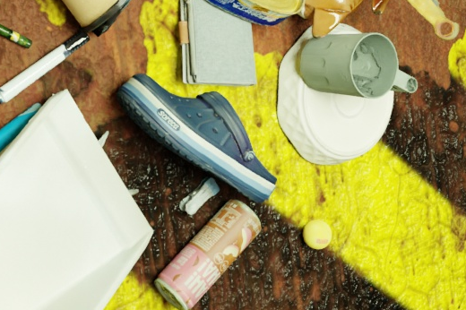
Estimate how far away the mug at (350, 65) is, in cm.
108.6
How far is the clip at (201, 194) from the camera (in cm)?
105.4
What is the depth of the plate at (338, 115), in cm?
117.0
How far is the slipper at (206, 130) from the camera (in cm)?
101.0
